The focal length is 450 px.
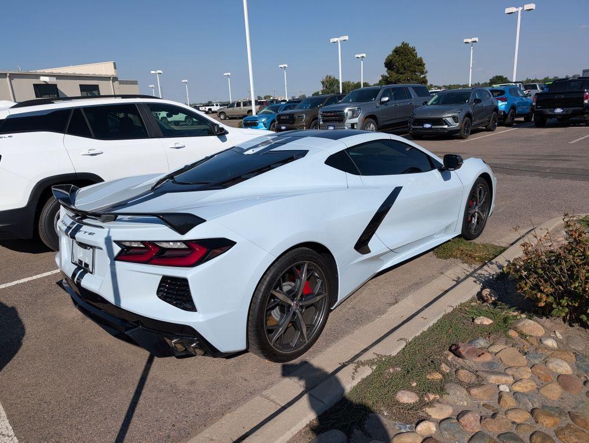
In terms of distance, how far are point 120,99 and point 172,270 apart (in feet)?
14.7

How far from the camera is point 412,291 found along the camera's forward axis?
13.8 feet

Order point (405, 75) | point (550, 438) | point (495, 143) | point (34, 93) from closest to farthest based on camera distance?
point (550, 438), point (495, 143), point (34, 93), point (405, 75)

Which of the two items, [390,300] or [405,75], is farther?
[405,75]

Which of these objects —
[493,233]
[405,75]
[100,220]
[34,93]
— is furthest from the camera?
[405,75]

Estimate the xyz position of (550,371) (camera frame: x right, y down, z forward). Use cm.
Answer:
(164, 96, 290)

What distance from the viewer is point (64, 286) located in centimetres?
338

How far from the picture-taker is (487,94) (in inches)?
711

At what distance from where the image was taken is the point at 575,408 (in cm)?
255

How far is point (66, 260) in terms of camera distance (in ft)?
10.9

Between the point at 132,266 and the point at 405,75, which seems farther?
the point at 405,75

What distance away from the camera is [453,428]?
2.42 metres

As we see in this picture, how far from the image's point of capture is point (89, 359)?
3316mm

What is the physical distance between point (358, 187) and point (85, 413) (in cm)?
248

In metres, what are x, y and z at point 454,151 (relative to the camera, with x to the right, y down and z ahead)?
(4.86, -2.13, 13.71)

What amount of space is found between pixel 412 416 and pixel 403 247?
1.79 m

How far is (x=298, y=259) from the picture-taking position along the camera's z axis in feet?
9.91

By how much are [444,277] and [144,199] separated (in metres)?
2.84

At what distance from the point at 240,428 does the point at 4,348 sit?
2.20m

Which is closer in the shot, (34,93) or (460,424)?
(460,424)

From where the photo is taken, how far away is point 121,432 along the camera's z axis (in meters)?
2.55

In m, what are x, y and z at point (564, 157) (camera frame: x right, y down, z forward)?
(6.86, -1.62, 11.48)

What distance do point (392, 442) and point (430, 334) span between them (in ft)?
3.71
